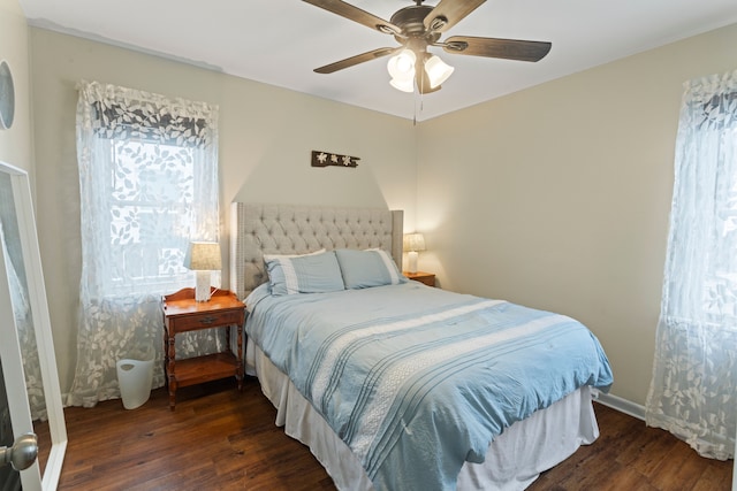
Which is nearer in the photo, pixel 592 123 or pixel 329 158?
pixel 592 123

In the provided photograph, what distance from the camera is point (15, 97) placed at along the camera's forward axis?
1.90 meters

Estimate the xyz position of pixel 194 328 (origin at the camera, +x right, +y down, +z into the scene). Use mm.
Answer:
(-1206, 573, 2428)

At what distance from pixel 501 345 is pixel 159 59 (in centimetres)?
305

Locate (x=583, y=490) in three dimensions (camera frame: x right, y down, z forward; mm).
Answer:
(1077, 1230, 1762)

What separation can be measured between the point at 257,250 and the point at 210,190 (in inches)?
23.9

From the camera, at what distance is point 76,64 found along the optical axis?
2.36 meters

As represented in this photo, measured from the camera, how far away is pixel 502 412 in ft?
4.72

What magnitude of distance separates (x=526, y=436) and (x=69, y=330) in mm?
2943

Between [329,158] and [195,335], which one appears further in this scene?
[329,158]

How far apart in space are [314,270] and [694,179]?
262 cm

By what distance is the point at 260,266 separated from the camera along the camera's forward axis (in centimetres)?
301

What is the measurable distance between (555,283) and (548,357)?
4.71ft

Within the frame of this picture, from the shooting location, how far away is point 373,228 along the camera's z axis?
3.74 m

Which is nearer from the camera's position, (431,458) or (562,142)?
(431,458)

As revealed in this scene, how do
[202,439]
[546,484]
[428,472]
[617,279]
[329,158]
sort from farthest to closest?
1. [329,158]
2. [617,279]
3. [202,439]
4. [546,484]
5. [428,472]

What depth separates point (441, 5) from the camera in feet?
4.67

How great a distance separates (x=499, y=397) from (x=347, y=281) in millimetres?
1735

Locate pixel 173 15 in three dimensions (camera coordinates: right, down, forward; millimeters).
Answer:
(-1174, -1385, 2113)

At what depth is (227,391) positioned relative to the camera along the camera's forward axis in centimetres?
269

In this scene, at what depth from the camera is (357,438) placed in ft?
4.84

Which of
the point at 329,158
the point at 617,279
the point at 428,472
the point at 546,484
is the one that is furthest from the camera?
the point at 329,158

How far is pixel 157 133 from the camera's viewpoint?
2.57 meters
